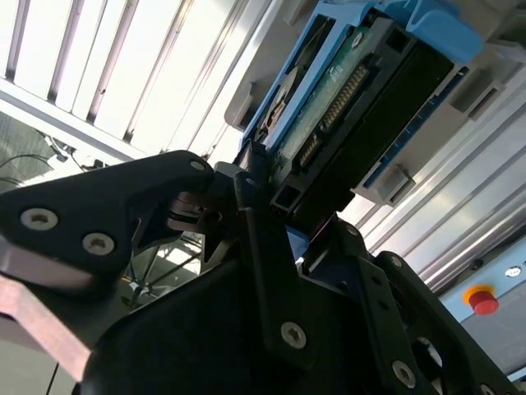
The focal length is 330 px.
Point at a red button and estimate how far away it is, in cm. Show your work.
Location: (485, 304)
Edge pixels: (478, 292), (490, 314)
Size in pixels = sqrt((490 - 478)**2 + (314 - 292)**2) = 25 px
Real size ~ 2.9 cm
Depth = focal length * real size / size in pixels = 330 * 2.9 / 25 = 38.3 cm
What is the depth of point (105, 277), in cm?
6.3
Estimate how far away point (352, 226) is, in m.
0.13
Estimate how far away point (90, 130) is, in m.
0.34
